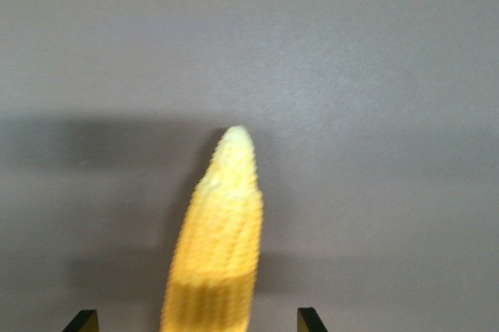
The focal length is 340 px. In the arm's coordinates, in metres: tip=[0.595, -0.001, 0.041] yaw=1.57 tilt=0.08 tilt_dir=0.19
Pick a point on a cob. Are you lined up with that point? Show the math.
Cob: at (214, 259)
Going straight down, the gripper lands at: (199, 313)
Offset right in the image: about 0.007 m
Offset up in the image: about 0.027 m
Image right, in the arm's axes = (cos(yaw), sin(yaw)) = (cos(1.57), sin(1.57)) = (0.001, 1.000)
Image up, in the arm's axes = (-sin(yaw), cos(yaw)) = (-1.000, 0.001)
Move = offset right * image right + offset up * image up = 0.007 * (0.001, 1.000) + 0.027 * (-1.000, 0.001) = (-0.027, 0.007) m
New position = tip + move = (0.595, -0.001) + (-0.027, 0.007) = (0.568, 0.006) m
Distance to move = sqrt((-0.027)^2 + 0.007^2) = 0.028 m
Lined up (within 0.02 m)? 0.028 >= 0.02, so no
